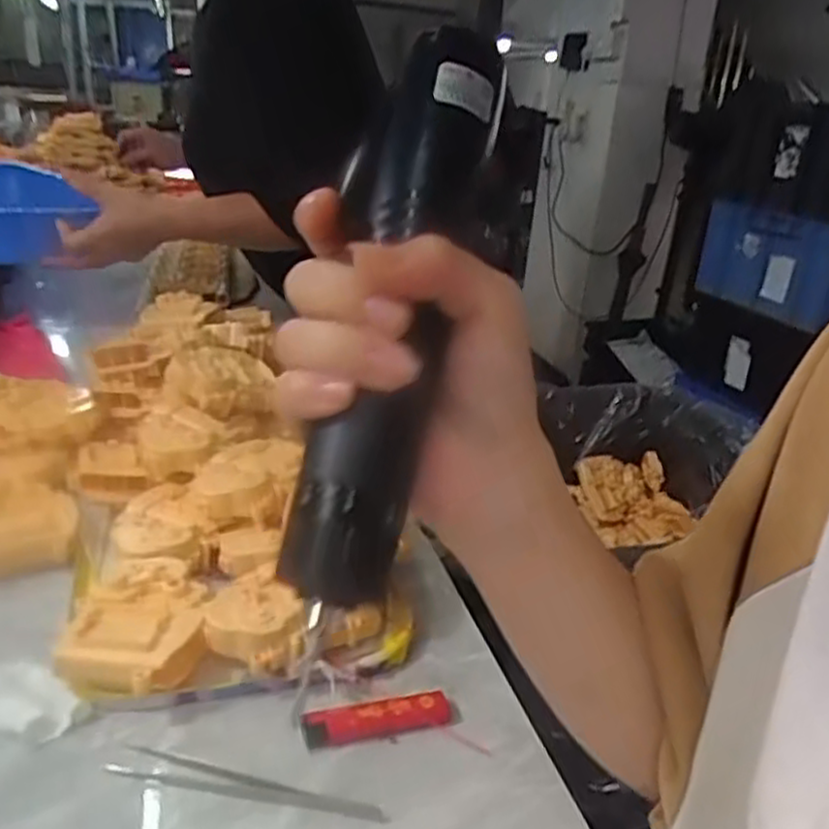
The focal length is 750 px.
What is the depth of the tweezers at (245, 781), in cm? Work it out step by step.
Edge pixels: (104, 764), (385, 817)
Real size across the line of sight ≈ 13.8 cm
Apparent size = √((385 − 104)² + (817 − 764)²) = 286 px
Distance = focal length × real size ÷ apparent size = 750 × 13.8 ÷ 286 = 36.2 cm
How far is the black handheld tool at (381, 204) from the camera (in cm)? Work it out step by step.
Edge pixels: (451, 25), (314, 602)
Real size across the line of sight ≈ 19.2 cm
Apparent size = √((451 − 314)² + (602 − 25)²) = 593 px
Distance = focal length × real size ÷ apparent size = 750 × 19.2 ÷ 593 = 24.3 cm
